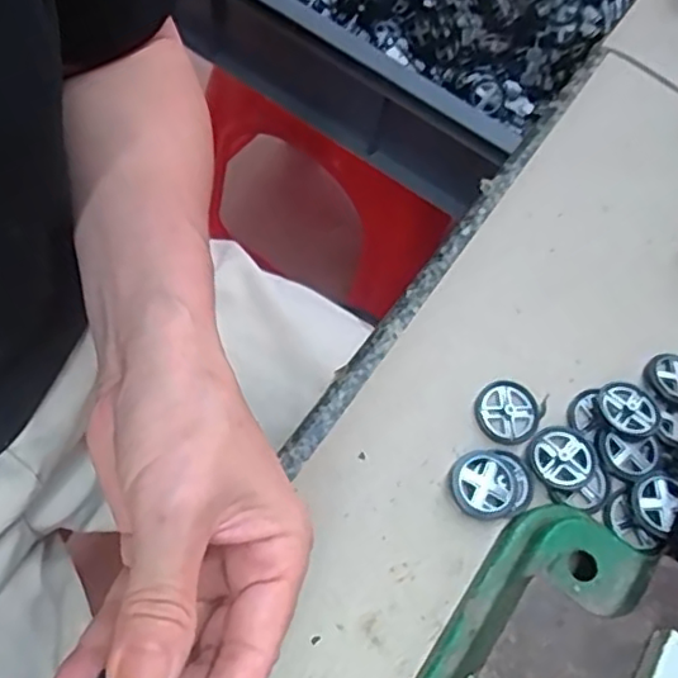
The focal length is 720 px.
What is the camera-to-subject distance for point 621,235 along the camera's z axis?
0.370 metres

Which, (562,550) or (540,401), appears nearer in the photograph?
(562,550)

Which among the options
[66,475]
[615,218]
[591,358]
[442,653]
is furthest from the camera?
[66,475]

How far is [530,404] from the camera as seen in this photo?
1.046ft

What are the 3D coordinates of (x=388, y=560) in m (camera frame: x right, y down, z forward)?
(0.019, 0.087, 0.287)

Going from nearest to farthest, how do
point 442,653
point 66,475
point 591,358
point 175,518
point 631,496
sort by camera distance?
point 175,518 → point 442,653 → point 631,496 → point 591,358 → point 66,475

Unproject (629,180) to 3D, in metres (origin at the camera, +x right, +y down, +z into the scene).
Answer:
(0.155, -0.084, 0.385)

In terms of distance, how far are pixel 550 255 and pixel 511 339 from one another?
55 mm

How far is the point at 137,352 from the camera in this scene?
0.241 m

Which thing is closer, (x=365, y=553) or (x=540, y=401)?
(x=365, y=553)

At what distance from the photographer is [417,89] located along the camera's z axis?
55.6 cm

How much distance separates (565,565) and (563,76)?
1.535 ft

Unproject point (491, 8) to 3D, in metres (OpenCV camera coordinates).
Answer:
(0.127, -0.275, 0.597)

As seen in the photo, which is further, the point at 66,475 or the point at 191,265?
the point at 66,475

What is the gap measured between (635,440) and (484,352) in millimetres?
74

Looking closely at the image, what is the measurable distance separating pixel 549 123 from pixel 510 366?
0.495 ft

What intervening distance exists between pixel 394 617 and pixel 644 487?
0.387ft

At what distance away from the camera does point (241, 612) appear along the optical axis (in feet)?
0.740

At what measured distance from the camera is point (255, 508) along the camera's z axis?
0.232 metres

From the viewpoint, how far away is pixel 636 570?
26.8 centimetres

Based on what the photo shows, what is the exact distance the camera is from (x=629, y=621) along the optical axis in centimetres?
25.1

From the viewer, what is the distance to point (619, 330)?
345 millimetres

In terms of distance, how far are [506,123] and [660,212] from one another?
0.212m
